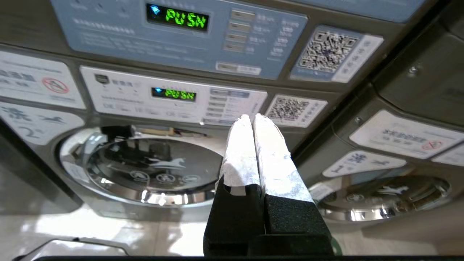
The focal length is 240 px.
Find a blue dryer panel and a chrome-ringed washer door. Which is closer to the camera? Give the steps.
Blue dryer panel: pixel (181, 33), depth ≈ 28.3 cm
Chrome-ringed washer door: pixel (145, 170), depth ≈ 66.4 cm
Depths: 28.3 < 66.4
Answer: blue dryer panel
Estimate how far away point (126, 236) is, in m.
1.08
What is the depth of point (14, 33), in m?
0.28
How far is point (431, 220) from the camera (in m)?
1.03
